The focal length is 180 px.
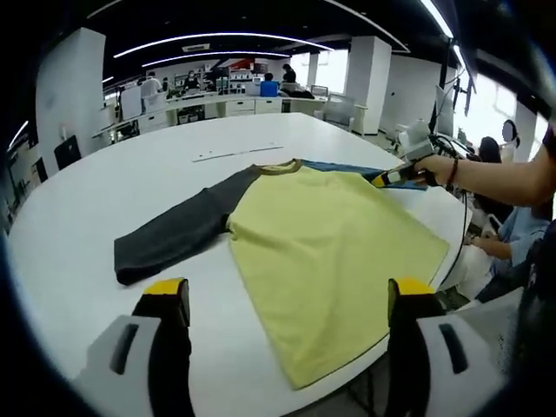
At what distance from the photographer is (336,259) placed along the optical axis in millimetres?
250

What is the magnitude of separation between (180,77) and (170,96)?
1144 mm

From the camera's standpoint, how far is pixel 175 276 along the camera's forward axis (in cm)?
20.1

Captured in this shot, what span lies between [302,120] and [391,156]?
561 mm

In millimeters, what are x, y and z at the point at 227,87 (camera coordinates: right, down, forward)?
(-1733, -3471, 4384)

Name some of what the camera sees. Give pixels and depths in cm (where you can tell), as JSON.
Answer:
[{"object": "garment", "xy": [331, 244], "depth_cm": 27.1}, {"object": "dark grey sleeve", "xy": [174, 234], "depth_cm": 25.3}, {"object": "round white table", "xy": [69, 226]}]

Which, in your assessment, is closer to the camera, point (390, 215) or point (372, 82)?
point (390, 215)

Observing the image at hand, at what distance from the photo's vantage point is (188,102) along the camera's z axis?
78.54 inches

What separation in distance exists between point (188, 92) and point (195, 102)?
2968mm

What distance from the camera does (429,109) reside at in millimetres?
3046

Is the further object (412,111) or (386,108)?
(386,108)

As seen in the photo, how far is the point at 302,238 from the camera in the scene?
0.904 ft

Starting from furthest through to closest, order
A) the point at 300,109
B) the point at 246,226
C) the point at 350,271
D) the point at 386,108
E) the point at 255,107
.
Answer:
the point at 386,108 > the point at 300,109 > the point at 255,107 > the point at 246,226 > the point at 350,271

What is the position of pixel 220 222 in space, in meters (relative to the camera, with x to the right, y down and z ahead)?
(-0.106, 0.028, 0.281)

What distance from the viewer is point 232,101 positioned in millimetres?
2012

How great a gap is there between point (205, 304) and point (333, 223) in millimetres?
235

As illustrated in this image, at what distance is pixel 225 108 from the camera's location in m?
2.036

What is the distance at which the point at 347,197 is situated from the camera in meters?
0.373
